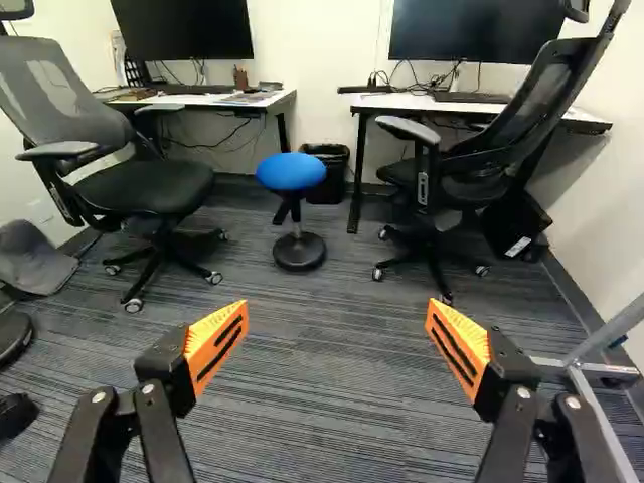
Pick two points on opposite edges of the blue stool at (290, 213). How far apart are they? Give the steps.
Physical size ≈ 60.3 cm
Edge pixels: (290, 153), (290, 270)
Size in the image = 270 - 153 = 117 px
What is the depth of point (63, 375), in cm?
93.3
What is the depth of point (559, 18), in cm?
106.5
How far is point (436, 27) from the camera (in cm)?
121.6
